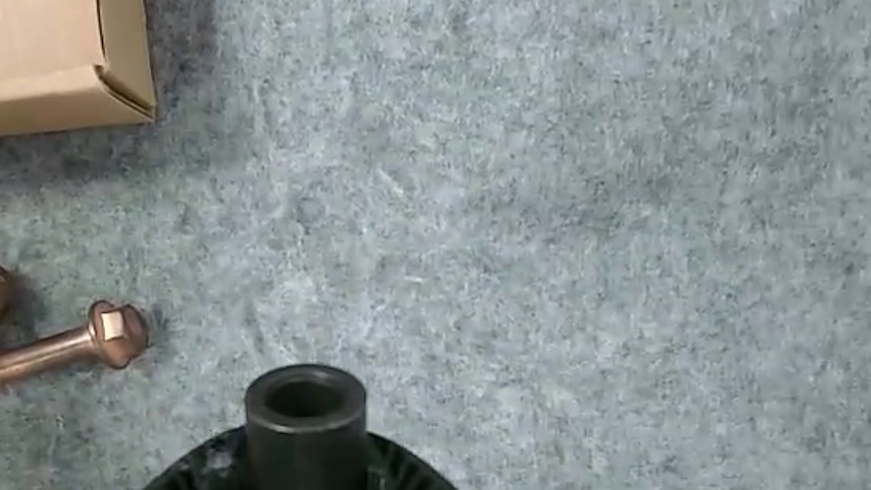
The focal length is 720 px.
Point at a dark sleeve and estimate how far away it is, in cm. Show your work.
Pixel: (305, 462)
Opposite edges: (256, 484), (364, 479)
Apparent size = √((364 - 256)² + (484 - 479)²) = 108 px
True size ≈ 1.8 cm
Distance from the camera = focal length × true size / apparent size = 720 × 1.8 / 108 = 12.0 cm
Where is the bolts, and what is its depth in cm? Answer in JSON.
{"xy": [32, 352], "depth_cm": 20.7}
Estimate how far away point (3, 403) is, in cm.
21.9
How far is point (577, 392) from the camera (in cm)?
21.2
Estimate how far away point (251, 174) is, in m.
0.206
